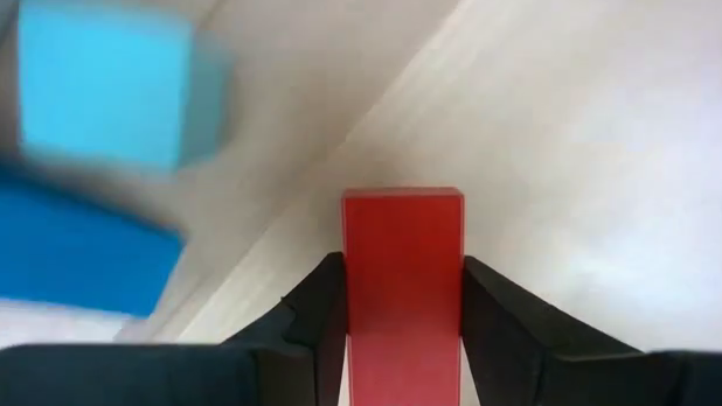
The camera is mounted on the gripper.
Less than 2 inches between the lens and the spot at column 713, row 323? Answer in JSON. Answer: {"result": false}
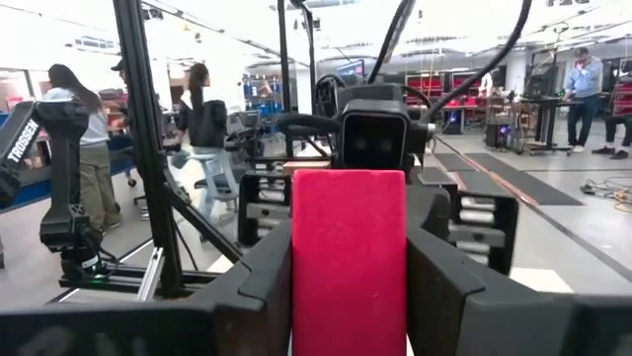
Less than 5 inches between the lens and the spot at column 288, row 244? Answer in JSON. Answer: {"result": true}
